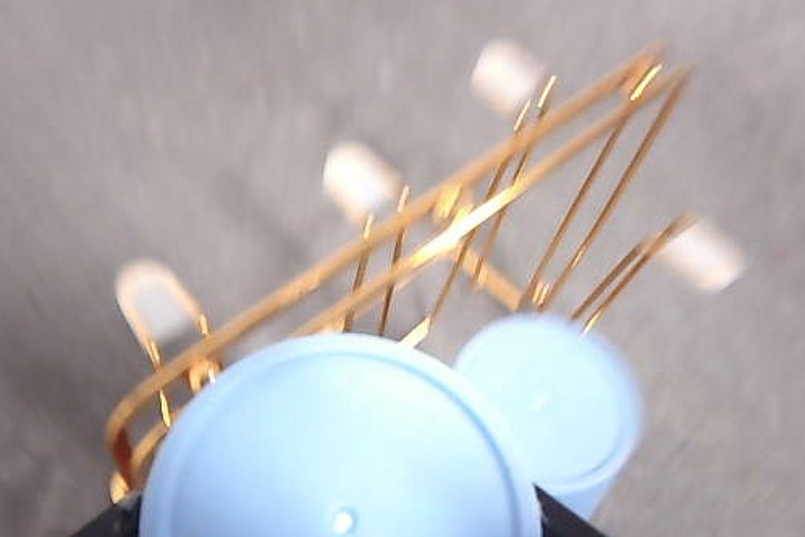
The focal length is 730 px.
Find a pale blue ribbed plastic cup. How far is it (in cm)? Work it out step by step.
Position in the image: (340, 518)
Opposite edges: (141, 528), (539, 528)
Span in the image = 539 - 141 = 398 px
Physical span: about 5.6 cm
Distance from the camera = focal length * physical span / span in the image = 730 * 5.6 / 398 = 10.3 cm
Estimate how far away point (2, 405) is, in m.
0.36
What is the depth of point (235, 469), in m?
0.10
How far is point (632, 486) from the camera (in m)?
0.37
